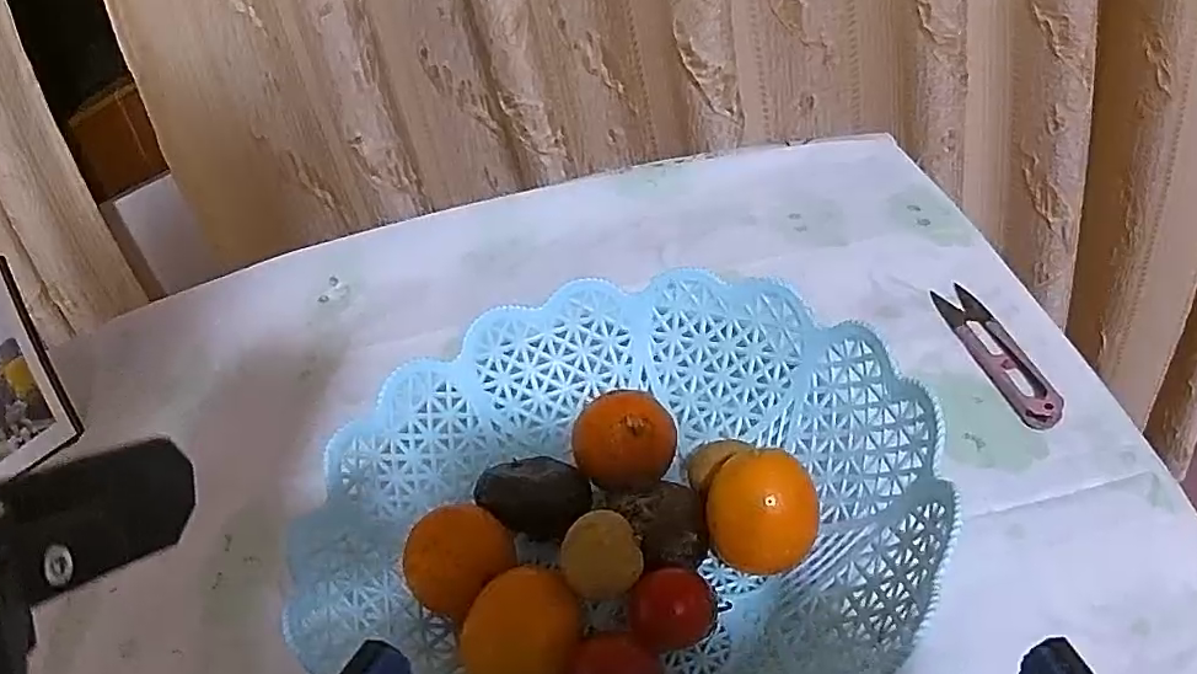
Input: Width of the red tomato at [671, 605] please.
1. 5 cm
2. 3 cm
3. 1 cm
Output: 2
